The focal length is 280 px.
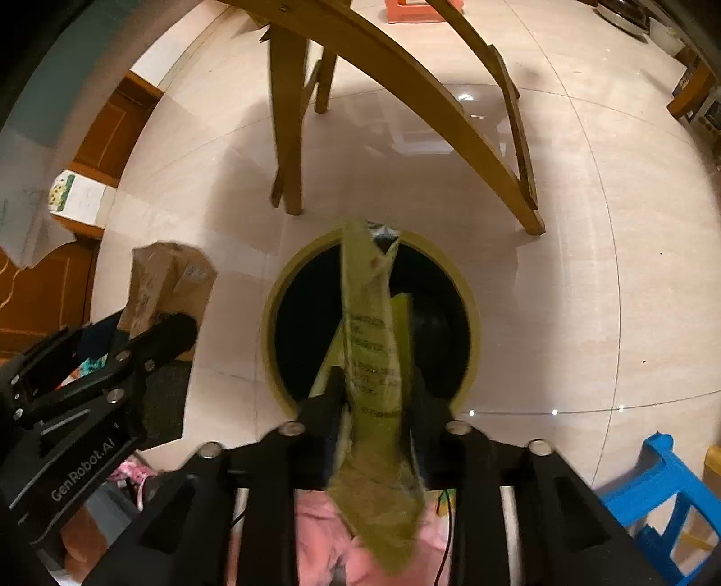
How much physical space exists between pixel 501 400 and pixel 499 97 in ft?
2.217

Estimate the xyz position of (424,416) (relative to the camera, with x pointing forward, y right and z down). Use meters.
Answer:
(0.083, 0.017, 0.034)

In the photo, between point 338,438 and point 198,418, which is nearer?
point 338,438

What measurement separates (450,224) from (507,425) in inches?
15.55

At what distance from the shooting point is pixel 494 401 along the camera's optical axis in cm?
45.6

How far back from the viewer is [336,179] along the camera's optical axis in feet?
1.834

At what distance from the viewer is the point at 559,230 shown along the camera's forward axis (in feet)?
1.415

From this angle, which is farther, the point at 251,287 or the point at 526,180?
the point at 251,287

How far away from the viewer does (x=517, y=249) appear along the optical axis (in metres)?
0.456

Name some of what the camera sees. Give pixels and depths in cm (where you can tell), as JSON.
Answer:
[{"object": "round bin", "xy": [469, 325]}, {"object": "yellow-green wrapper", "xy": [371, 343], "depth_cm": 9.9}, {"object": "blue stool", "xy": [653, 495]}]

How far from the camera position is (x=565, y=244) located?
42.9cm

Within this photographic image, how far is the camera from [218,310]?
0.644 meters

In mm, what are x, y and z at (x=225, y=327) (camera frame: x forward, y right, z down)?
(635, -369, 45)

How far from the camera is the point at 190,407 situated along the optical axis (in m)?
0.669

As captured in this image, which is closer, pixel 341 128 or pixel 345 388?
pixel 345 388

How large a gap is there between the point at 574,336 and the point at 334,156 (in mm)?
634

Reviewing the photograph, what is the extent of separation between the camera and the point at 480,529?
0.129 ft

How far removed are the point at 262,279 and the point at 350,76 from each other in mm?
616
